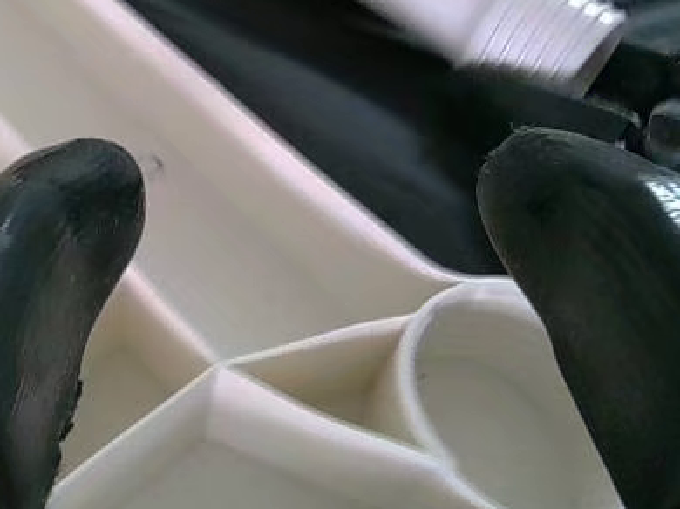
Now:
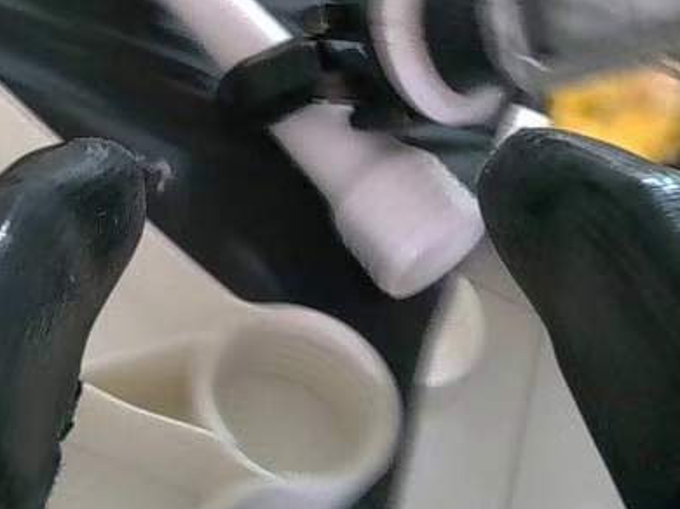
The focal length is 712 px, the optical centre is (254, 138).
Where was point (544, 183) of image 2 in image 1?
on the gripper
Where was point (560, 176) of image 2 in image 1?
on the gripper
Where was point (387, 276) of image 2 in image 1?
hidden
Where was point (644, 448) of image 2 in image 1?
on the gripper
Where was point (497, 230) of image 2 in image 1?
on the gripper
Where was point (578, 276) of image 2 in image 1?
on the gripper
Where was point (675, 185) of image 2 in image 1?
on the gripper
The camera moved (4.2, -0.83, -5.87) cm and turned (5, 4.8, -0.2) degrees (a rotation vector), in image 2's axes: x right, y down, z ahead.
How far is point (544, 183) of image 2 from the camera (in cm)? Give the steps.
In image 1: it moves with the camera, so can't triangulate
Depth by eye ≈ 8.6 cm
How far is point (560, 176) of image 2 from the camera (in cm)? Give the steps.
In image 1: it moves with the camera, so can't triangulate
Depth by eye ≈ 8.2 cm
